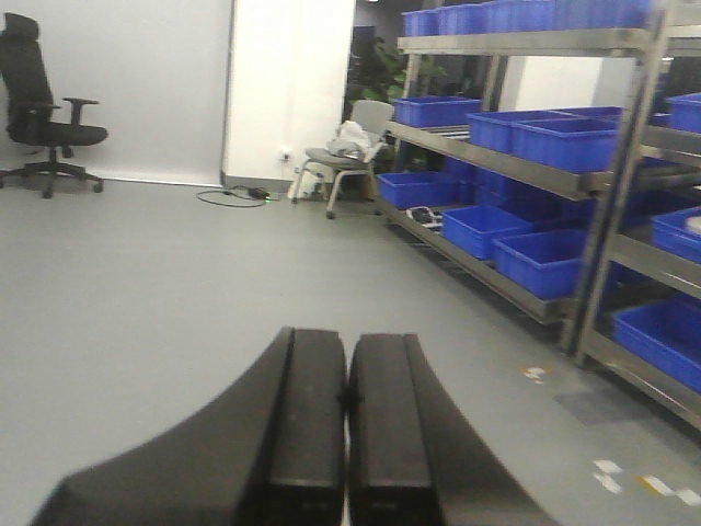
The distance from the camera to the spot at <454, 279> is 3.0 meters.
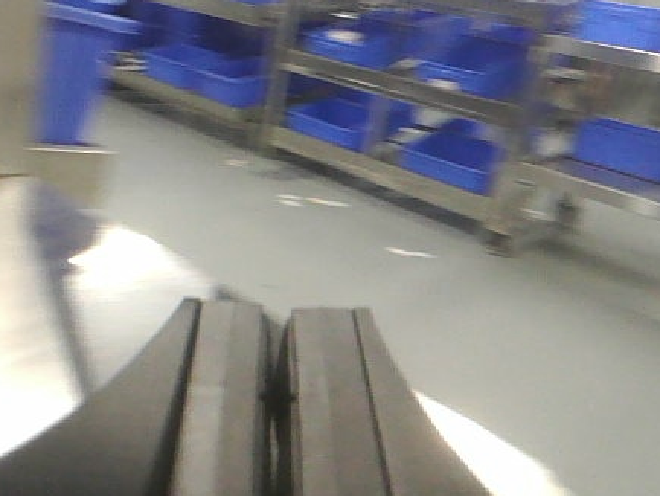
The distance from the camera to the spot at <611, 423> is 2.0 meters.
